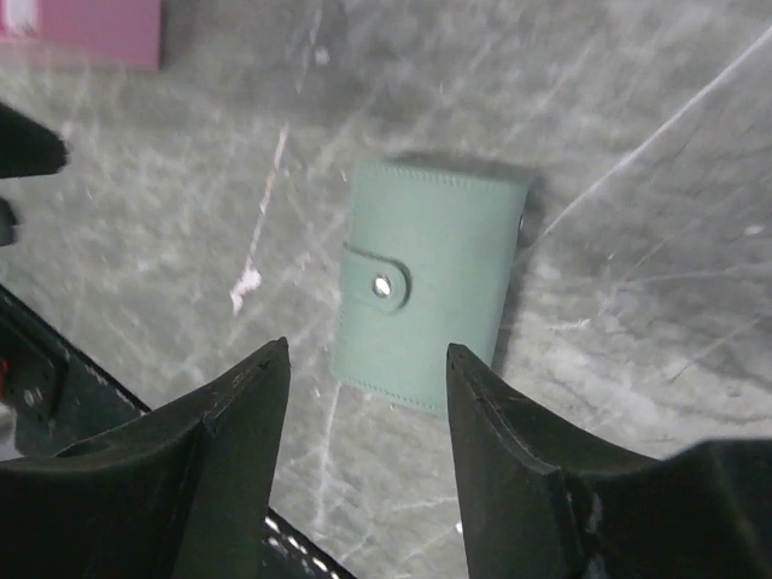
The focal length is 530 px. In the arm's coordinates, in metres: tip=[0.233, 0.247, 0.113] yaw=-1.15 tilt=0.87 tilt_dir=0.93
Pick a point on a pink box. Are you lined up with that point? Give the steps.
Pink box: pixel (47, 33)
Spot straight below the gripper: (474, 307)
Gap right in the image ≈ -0.196 m
Gap up in the image ≈ 0.126 m
Image right, in the arm's axes = (cos(yaw), sin(yaw)) = (cos(-1.15), sin(-1.15)) = (0.408, -0.913)
Image up, in the arm's axes = (-sin(yaw), cos(yaw)) = (0.913, 0.408)
Move = gap right · image right + gap up · image up = -0.196 · (0.408, -0.913) + 0.126 · (0.913, 0.408) = (0.035, 0.230) m
New position = tip + move = (0.233, 0.247) + (0.035, 0.230) = (0.268, 0.477) m
Distance to move = √(0.035² + 0.230²) = 0.233 m
Lined up (within 0.02 m)? 0.233 ≥ 0.02, so no
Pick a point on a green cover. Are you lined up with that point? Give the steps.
Green cover: pixel (434, 216)
Spot straight below the gripper: (474, 307)
Gap right in the image ≈ -0.018 m
Gap up in the image ≈ 0.039 m
Image right, in the arm's axes = (cos(yaw), sin(yaw)) = (cos(-1.15), sin(-1.15)) = (0.408, -0.913)
Image up, in the arm's axes = (-sin(yaw), cos(yaw)) = (0.913, 0.408)
Move = gap right · image right + gap up · image up = -0.018 · (0.408, -0.913) + 0.039 · (0.913, 0.408) = (0.028, 0.032) m
New position = tip + move = (0.233, 0.247) + (0.028, 0.032) = (0.261, 0.279) m
Distance to move = √(0.028² + 0.032²) = 0.043 m
Lined up (within 0.02 m)? 0.043 ≥ 0.02, so no
